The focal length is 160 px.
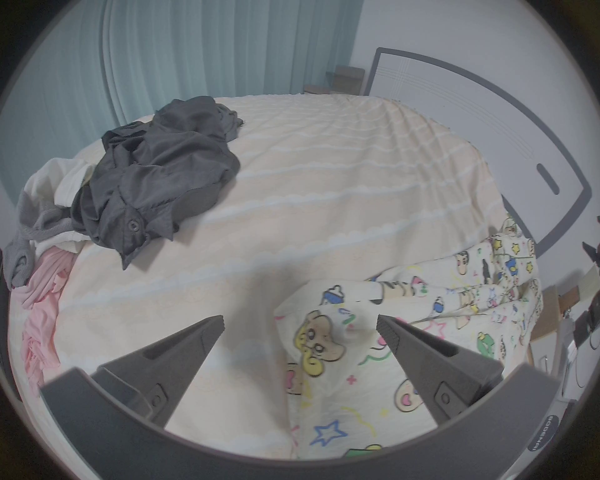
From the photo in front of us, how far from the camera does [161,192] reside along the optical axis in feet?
0.435

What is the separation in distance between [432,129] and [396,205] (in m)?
0.481

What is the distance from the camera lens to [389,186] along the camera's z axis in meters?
0.261

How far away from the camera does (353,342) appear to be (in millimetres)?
109

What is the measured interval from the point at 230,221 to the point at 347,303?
0.501ft

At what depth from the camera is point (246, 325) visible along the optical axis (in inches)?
4.77

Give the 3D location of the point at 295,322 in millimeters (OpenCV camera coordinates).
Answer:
(-3, 66, 121)

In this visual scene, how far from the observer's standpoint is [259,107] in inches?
20.39

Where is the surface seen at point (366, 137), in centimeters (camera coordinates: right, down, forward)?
(19.4, -29.8, 40.2)

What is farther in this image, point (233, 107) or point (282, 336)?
point (233, 107)

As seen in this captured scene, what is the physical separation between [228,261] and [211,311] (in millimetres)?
51

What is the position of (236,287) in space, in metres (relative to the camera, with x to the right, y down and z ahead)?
(-0.057, 0.043, 0.139)

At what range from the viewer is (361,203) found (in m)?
0.222

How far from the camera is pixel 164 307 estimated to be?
0.384 feet

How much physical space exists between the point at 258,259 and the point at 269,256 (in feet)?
0.038

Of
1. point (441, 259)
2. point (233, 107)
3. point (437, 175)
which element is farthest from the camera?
point (233, 107)

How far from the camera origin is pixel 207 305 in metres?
0.126

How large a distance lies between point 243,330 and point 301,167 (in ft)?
0.811

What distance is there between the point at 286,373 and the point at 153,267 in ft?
0.553

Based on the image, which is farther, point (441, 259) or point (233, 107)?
point (233, 107)

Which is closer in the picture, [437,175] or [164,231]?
[164,231]

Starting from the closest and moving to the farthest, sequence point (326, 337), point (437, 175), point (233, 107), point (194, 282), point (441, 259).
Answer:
point (326, 337), point (194, 282), point (441, 259), point (437, 175), point (233, 107)

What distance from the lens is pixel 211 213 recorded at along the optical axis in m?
0.187
